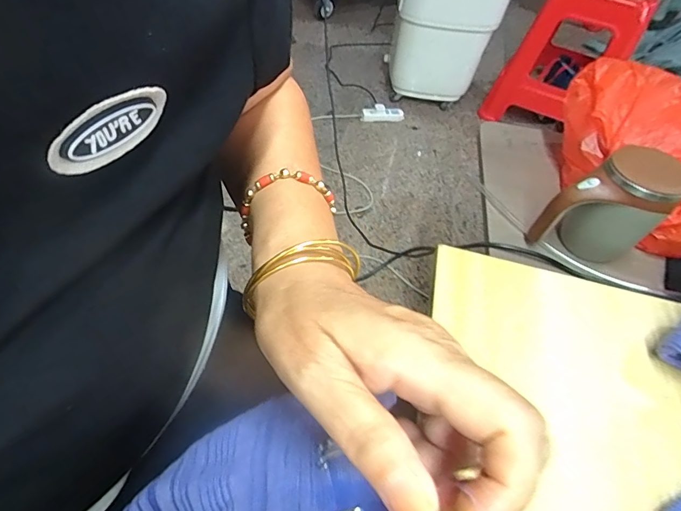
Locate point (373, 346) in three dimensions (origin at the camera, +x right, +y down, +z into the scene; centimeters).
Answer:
(1.1, 3.2, 15.1)

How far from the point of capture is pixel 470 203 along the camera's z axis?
1450 mm

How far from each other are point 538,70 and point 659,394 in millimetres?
1947

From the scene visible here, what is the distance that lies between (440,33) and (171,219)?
1.770 metres

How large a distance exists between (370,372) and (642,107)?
71.6 cm

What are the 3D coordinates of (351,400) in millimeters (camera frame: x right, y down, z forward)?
(3, 50, 147)

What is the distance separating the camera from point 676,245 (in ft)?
2.007

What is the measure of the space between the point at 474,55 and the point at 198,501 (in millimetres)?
1770

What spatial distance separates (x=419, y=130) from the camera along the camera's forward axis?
1.716 m

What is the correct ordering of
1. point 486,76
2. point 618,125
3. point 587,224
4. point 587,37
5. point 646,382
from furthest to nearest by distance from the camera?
1. point 587,37
2. point 486,76
3. point 618,125
4. point 587,224
5. point 646,382

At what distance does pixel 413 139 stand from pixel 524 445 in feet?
5.325

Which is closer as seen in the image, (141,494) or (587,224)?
(141,494)

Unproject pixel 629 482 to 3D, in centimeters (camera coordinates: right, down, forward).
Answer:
(16.3, 13.1, 26.3)

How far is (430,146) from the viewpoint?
1.641 m

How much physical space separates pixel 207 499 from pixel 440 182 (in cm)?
145.4

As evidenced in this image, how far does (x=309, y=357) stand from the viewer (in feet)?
0.511

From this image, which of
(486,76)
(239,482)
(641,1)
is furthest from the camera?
(486,76)

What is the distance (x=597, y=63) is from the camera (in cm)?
69.0

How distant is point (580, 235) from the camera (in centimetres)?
59.3

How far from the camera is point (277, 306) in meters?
0.180

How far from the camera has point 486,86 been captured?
2.009m

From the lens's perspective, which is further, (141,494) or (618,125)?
(618,125)

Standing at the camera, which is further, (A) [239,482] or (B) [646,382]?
(B) [646,382]
